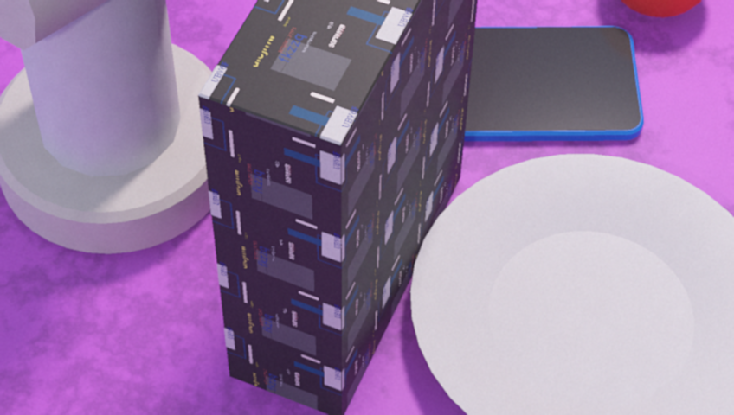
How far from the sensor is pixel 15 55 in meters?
0.933

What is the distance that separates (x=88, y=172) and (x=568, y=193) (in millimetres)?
245

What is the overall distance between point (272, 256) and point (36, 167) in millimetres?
189

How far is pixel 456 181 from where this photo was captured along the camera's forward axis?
881mm

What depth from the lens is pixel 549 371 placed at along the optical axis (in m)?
0.818

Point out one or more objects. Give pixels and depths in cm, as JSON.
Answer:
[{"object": "plate", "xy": [580, 292], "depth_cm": 84.4}]

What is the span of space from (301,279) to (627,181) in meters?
0.228

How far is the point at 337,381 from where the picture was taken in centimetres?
77.6

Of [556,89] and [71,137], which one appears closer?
[71,137]

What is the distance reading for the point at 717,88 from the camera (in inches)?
36.44

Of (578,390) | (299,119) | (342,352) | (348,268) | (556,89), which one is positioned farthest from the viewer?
(556,89)

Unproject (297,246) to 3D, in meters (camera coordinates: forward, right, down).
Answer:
(0.697, -0.029, 0.016)

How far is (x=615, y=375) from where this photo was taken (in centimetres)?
81.7

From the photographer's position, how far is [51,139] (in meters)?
0.836

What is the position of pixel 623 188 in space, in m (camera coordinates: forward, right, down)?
(0.869, 0.132, -0.010)

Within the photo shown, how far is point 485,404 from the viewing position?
0.794m

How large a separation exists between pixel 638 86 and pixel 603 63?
24 mm

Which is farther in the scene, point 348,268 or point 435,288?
point 435,288
